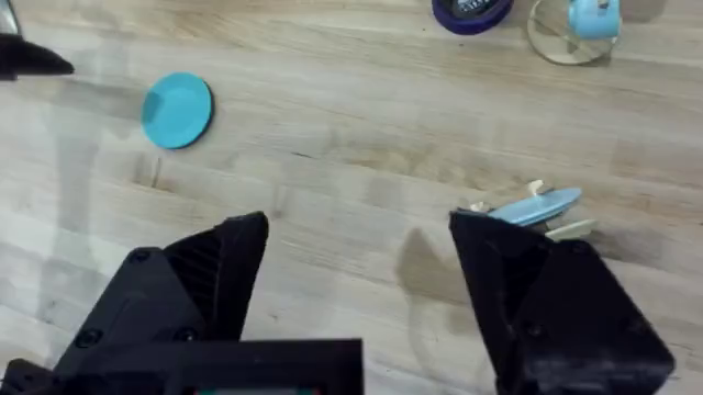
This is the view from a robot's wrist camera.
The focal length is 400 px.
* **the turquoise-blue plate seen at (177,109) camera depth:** 58.9 centimetres.
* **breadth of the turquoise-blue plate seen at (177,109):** 11.6 centimetres.
